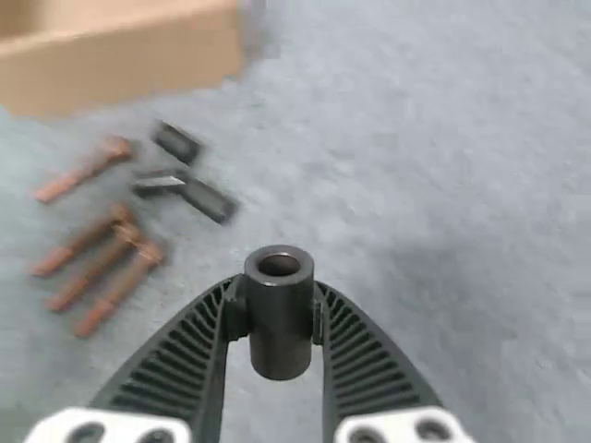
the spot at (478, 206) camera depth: 30 cm
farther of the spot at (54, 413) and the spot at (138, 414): The spot at (54, 413)
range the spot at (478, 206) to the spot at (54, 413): 30 cm
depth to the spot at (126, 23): 28 cm
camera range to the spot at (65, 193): 31 cm
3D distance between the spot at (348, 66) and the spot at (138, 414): 33 cm
